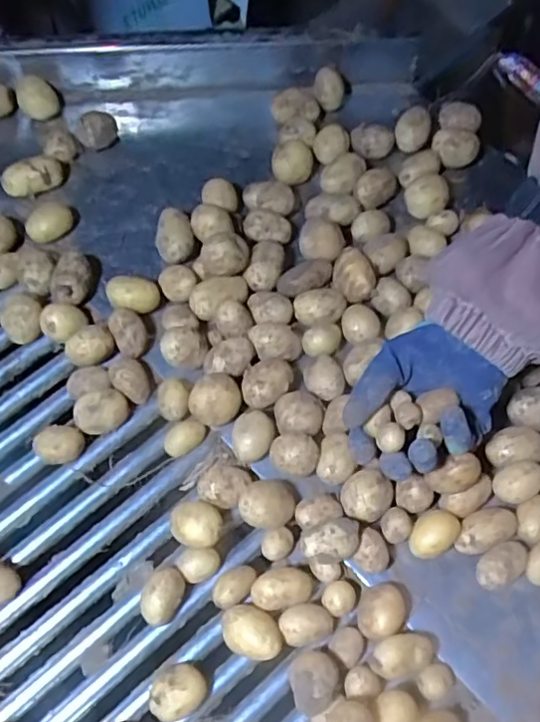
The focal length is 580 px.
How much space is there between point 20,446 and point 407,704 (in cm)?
38.2

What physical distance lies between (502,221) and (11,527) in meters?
0.447

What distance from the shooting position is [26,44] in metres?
0.666

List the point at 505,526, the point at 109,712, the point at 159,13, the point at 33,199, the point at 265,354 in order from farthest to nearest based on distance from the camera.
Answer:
1. the point at 159,13
2. the point at 33,199
3. the point at 265,354
4. the point at 505,526
5. the point at 109,712

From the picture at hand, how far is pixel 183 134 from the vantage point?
68.7 cm

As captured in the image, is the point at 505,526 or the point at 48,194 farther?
the point at 48,194

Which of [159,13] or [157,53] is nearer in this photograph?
[157,53]

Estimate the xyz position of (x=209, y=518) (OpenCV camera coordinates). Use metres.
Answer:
(-0.047, 0.124, 0.435)

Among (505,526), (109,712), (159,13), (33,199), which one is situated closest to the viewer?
(109,712)

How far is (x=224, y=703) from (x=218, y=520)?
14.0 centimetres

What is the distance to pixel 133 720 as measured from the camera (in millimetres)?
391

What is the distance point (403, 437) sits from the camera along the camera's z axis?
16.26 inches

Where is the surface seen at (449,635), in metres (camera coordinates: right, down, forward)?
(0.140, 0.214, 0.418)

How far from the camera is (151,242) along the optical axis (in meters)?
0.611

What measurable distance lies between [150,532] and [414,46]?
56.7 cm

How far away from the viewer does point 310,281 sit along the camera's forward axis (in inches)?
22.02

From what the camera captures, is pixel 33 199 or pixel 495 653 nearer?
pixel 495 653

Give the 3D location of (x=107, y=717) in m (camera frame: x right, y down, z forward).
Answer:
(-0.122, 0.267, 0.389)

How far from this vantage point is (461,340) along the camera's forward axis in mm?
432

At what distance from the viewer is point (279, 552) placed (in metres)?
0.441

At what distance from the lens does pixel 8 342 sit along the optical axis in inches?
22.13

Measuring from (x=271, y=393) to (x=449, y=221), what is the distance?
0.246 metres

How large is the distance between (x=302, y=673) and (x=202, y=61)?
0.610 metres
